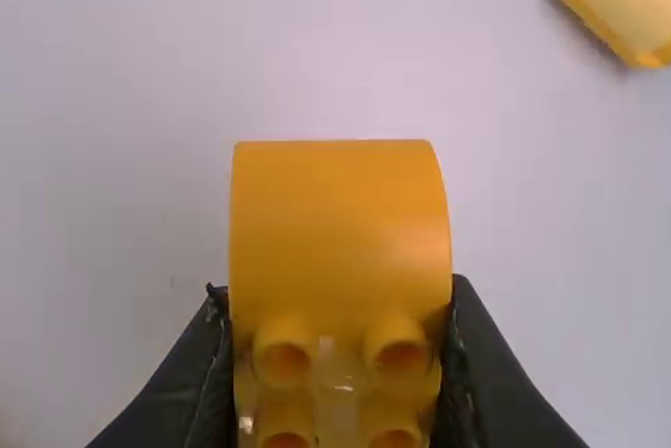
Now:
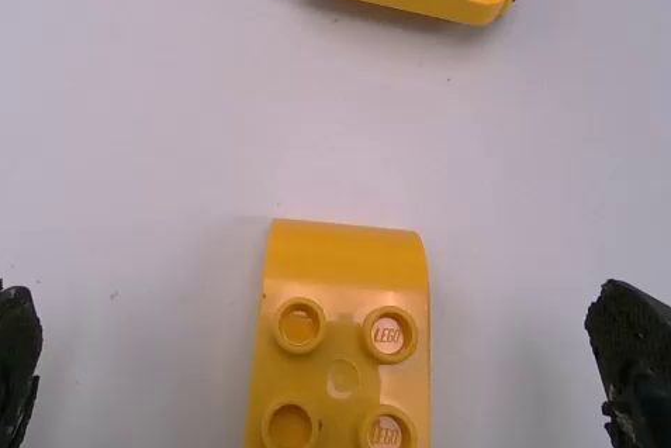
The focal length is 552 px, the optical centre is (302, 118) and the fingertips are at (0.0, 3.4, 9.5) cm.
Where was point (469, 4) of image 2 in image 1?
[633, 58]
